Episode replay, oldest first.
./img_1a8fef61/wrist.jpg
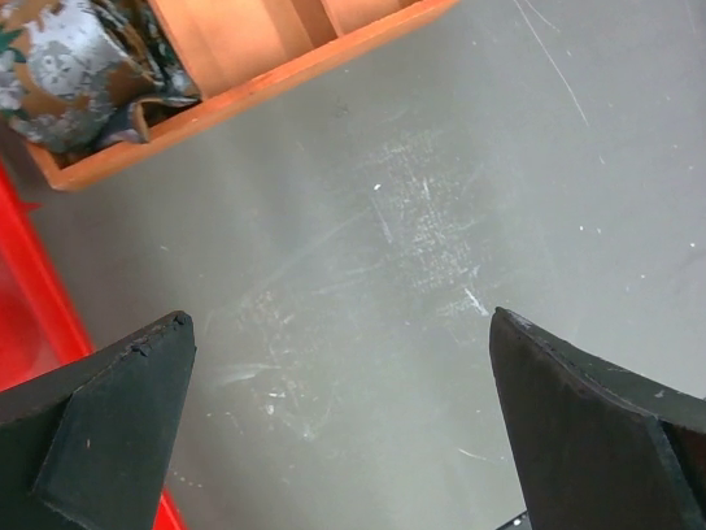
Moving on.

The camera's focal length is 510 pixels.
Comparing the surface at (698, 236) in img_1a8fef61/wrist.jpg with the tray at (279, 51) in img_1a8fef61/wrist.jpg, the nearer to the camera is the tray at (279, 51) in img_1a8fef61/wrist.jpg.
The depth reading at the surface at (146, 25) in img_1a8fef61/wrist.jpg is 26 cm.
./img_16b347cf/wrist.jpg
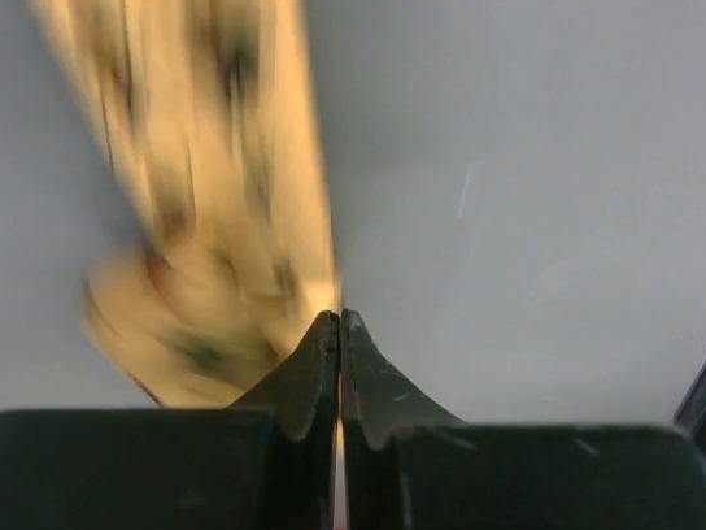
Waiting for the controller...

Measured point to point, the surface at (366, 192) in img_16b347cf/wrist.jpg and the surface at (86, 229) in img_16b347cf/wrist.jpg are 8 cm apart.
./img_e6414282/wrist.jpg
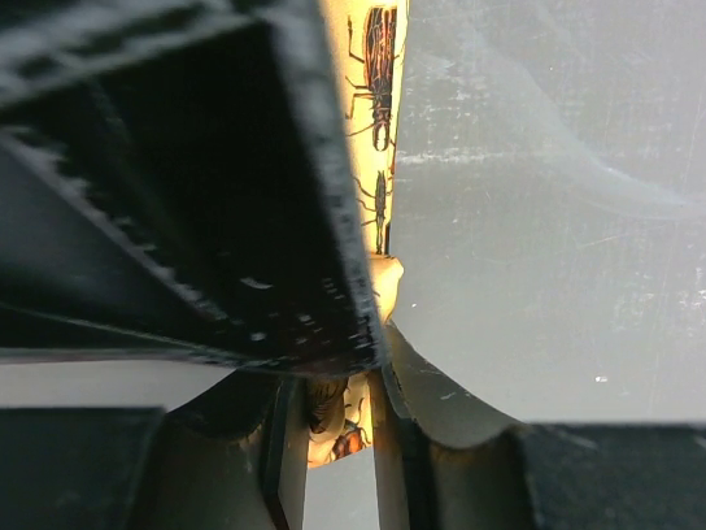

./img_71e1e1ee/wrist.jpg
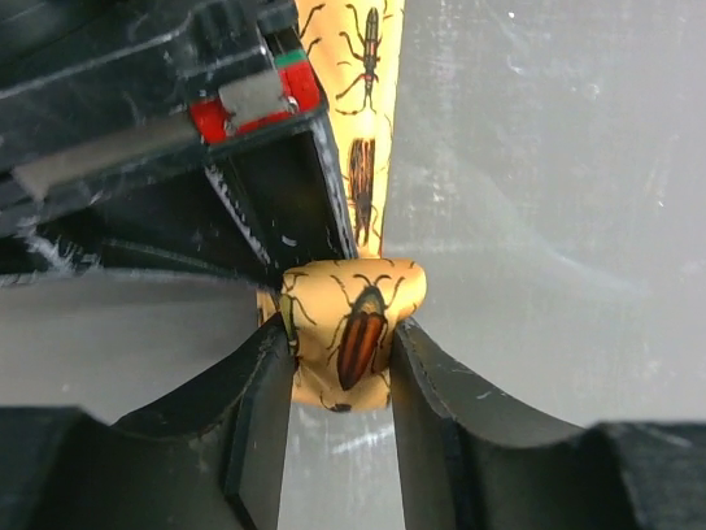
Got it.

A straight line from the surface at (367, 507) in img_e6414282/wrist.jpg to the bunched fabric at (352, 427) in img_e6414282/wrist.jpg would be 5 cm long.
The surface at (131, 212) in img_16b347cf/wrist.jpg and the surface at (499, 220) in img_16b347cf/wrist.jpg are 11 cm apart.
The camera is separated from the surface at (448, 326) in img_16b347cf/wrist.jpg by 19 cm.
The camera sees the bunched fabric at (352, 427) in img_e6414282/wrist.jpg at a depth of 15 cm.
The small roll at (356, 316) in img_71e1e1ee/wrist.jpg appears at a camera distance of 13 cm.
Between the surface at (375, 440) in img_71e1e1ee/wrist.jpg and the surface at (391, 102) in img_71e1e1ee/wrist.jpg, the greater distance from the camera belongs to the surface at (375, 440) in img_71e1e1ee/wrist.jpg.
